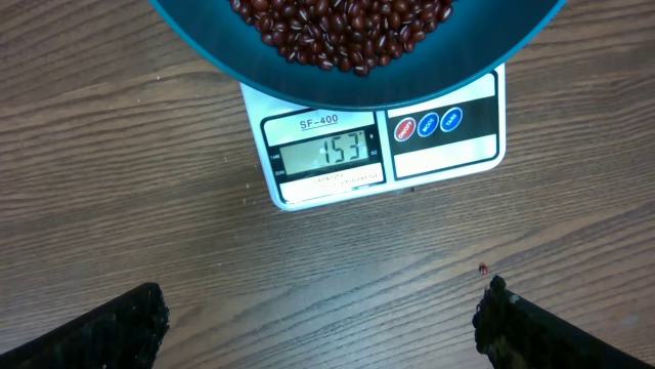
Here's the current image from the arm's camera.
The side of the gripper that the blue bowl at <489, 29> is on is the right.
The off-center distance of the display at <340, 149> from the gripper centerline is 0.7 cm right.
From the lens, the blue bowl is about 13.6 cm away.
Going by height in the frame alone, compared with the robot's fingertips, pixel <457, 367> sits lower.
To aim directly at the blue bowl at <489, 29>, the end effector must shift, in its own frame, up.
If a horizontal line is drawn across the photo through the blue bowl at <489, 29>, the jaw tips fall below it.
